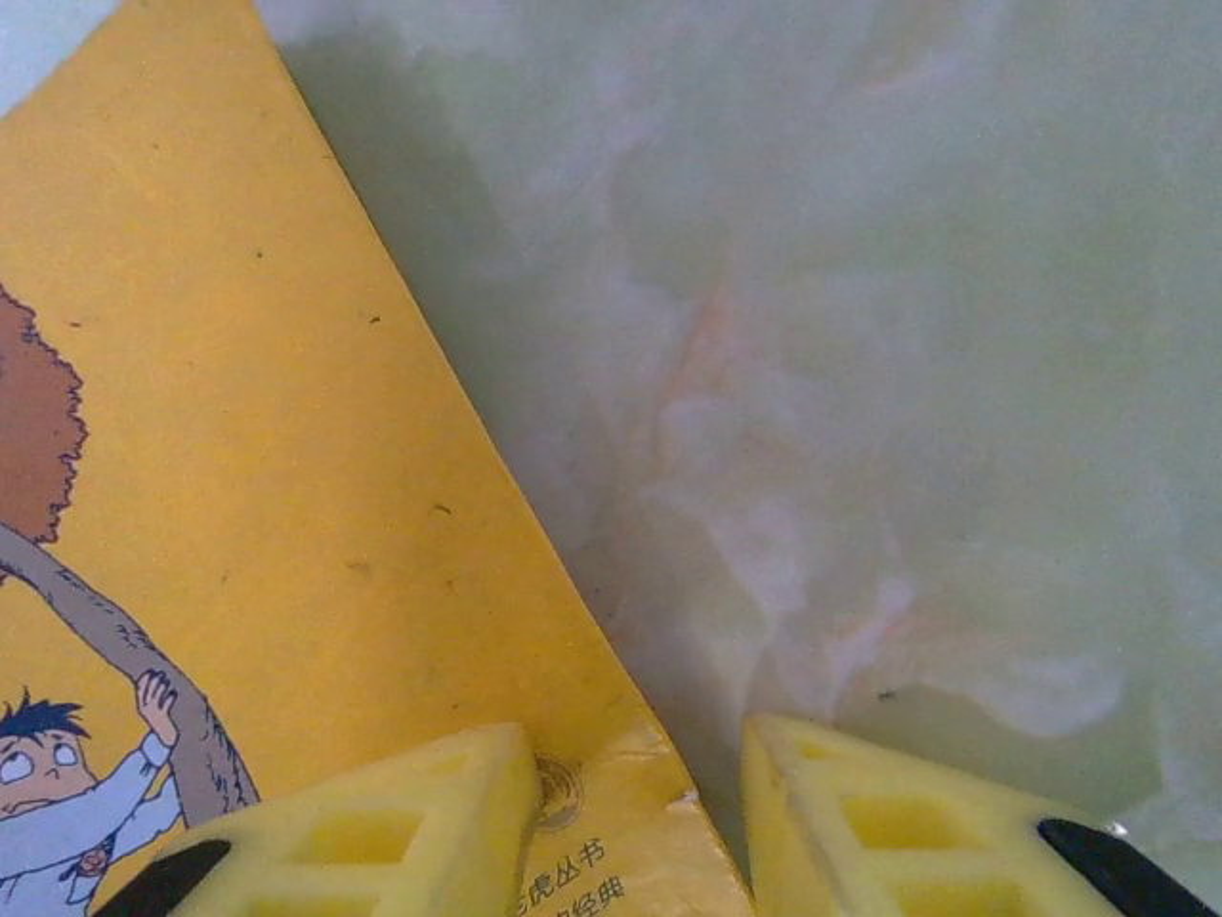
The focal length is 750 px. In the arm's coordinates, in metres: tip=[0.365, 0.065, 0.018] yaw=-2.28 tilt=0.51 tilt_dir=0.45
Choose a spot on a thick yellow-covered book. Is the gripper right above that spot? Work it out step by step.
Thick yellow-covered book: at (281, 568)
Where the gripper would land: (630, 751)
Gap right in the picture ≈ -0.041 m
Gap up in the picture ≈ 0.024 m
Picture right, in the arm's axes = (cos(yaw), sin(yaw)) = (cos(-2.28), sin(-2.28)) = (-0.651, -0.759)
Picture up, in the arm's axes = (-sin(yaw), cos(yaw)) = (0.759, -0.651)
Move = gap right × picture right + gap up × picture up = -0.041 × (-0.651, -0.759) + 0.024 × (0.759, -0.651) = (0.045, 0.015) m
Goal = tip + move = (0.365, 0.065) + (0.045, 0.015) = (0.410, 0.080) m
Length of the move = √(0.045² + 0.015²) = 0.047 m
Lined up (within 0.02 m)? 0.047 ≥ 0.02, so no
